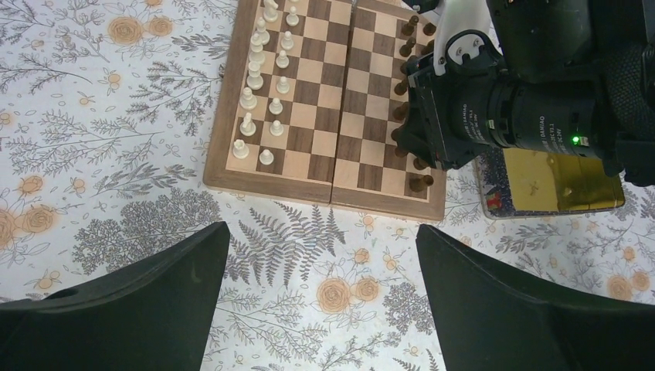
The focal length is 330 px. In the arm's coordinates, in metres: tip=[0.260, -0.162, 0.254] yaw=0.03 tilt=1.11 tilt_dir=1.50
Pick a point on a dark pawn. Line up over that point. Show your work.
Dark pawn: pixel (419, 185)
Spot straight below the gripper: (287, 252)
Offset right in the picture ≈ 0.147 m
Offset up in the picture ≈ 0.077 m
Picture right, in the arm's axes = (cos(yaw), sin(yaw)) = (cos(0.03), sin(0.03)) = (1.000, 0.030)
Picture up, in the arm's axes = (-sin(yaw), cos(yaw)) = (-0.030, 1.000)
Move = offset right * picture right + offset up * picture up = 0.147 * (1.000, 0.030) + 0.077 * (-0.030, 1.000) = (0.145, 0.081) m
Target = tip + move = (0.260, -0.162) + (0.145, 0.081) = (0.405, -0.081) m
Distance to move = sqrt(0.145^2 + 0.081^2) = 0.166 m
Lined up already (within 0.02 m)? 0.166 >= 0.02, so no
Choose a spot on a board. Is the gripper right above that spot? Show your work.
Board: pixel (294, 179)
Spot straight below the gripper: (287, 252)
Offset right in the picture ≈ 0.003 m
Offset up in the picture ≈ 0.081 m
Picture right, in the arm's axes = (cos(yaw), sin(yaw)) = (cos(0.03), sin(0.03)) = (1.000, 0.030)
Picture up, in the arm's axes = (-sin(yaw), cos(yaw)) = (-0.030, 1.000)
Move = offset right * picture right + offset up * picture up = 0.003 * (1.000, 0.030) + 0.081 * (-0.030, 1.000) = (0.001, 0.081) m
Target = tip + move = (0.260, -0.162) + (0.001, 0.081) = (0.261, -0.081) m
Distance to move = sqrt(0.001^2 + 0.081^2) = 0.081 m
Lined up (within 0.02 m)? 0.081 >= 0.02, so no
